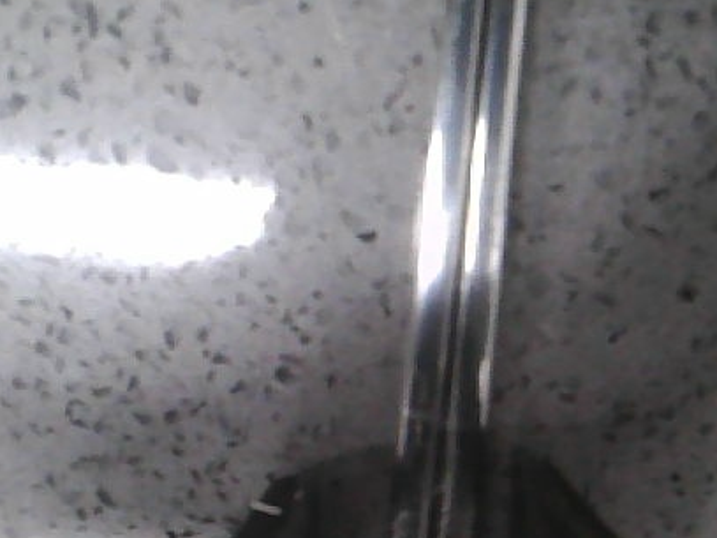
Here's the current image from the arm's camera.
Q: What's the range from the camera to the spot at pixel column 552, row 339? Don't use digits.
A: Five inches.
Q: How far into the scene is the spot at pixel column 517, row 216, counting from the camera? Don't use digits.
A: Four inches.
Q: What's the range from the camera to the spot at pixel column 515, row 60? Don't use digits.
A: Four inches.
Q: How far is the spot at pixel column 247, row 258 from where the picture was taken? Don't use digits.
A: Four inches.
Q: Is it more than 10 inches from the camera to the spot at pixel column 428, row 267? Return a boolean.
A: False
